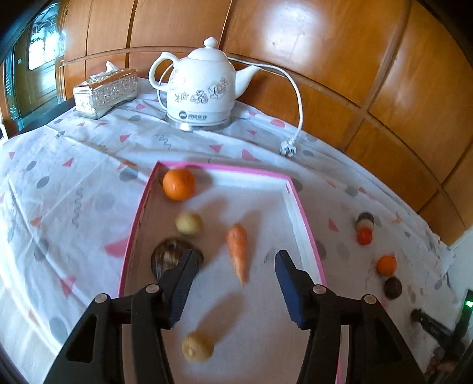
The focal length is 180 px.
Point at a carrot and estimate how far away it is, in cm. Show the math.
Pixel: (237, 237)
Opposite edges: (236, 223), (236, 276)
Size in the image = 276 − 223 = 53 px
Actual size ≈ 5.4 cm
Depth = focal length × actual size ÷ size in the image = 180 × 5.4 ÷ 53 = 18.3 cm
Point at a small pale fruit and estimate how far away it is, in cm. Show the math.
Pixel: (189, 223)
Opposite edges: (175, 223), (202, 223)
Size in the image = 202 − 175 = 27 px
Actual size ≈ 2.9 cm
Depth = focal length × actual size ÷ size in the image = 180 × 2.9 ÷ 27 = 19.3 cm
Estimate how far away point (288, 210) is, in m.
0.242
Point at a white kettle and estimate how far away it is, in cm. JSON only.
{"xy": [204, 86], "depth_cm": 27.1}
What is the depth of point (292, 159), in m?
0.349
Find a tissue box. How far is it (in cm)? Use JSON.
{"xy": [102, 92], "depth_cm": 28.8}
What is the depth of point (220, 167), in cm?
23.8
